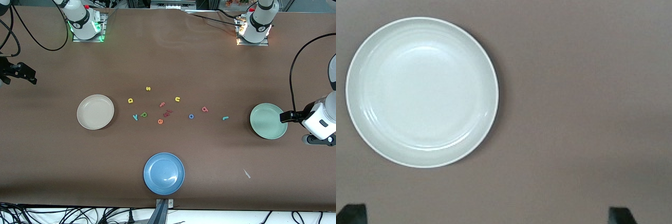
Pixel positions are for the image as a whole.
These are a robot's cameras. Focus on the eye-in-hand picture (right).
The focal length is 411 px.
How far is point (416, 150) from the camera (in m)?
0.553
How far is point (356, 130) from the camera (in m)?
0.561
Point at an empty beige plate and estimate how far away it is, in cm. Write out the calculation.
Pixel: (422, 91)
Edge pixels: (346, 92), (499, 92)
Apparent size = 499 - 346 = 153 px
Actual size ≈ 20.0 cm
Distance from the camera = focal length · actual size / apparent size = 411 · 20.0 / 153 = 53.7 cm
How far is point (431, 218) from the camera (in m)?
0.573
